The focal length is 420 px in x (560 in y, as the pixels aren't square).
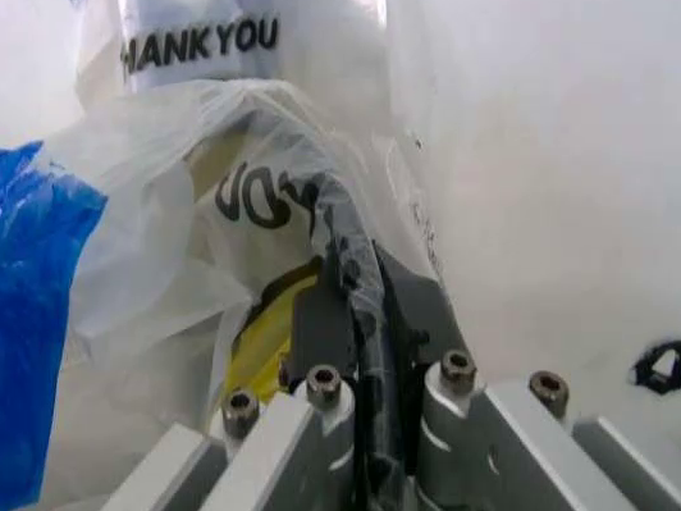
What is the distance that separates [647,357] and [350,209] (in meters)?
0.466

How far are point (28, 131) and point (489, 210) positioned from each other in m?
0.449

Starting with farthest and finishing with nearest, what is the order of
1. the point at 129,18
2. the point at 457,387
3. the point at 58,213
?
the point at 129,18, the point at 58,213, the point at 457,387

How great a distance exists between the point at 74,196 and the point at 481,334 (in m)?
0.408

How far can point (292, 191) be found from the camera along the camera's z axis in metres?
0.133

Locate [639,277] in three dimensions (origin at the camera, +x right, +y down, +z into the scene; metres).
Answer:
(0.287, 0.016, 0.416)

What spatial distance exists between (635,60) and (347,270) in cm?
34.9

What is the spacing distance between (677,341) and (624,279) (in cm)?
8.7

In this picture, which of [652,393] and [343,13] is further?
[652,393]

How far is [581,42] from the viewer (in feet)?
1.123

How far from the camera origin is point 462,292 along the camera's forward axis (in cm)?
43.1

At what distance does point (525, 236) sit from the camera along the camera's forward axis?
40.5 cm

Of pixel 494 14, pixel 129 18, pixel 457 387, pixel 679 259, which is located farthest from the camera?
pixel 679 259

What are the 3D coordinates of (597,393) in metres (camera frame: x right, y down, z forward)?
(0.282, 0.115, 0.471)

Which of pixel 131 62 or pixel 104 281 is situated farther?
pixel 131 62

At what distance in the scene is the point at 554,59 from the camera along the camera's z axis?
1.140 feet

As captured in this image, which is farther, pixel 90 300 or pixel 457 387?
pixel 90 300

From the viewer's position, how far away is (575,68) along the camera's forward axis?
1.147ft

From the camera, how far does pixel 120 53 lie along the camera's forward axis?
0.991ft

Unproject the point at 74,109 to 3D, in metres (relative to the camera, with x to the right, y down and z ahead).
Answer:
(-0.253, -0.104, 0.378)

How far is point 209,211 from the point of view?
0.139 m

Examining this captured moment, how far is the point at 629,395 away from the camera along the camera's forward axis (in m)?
0.470
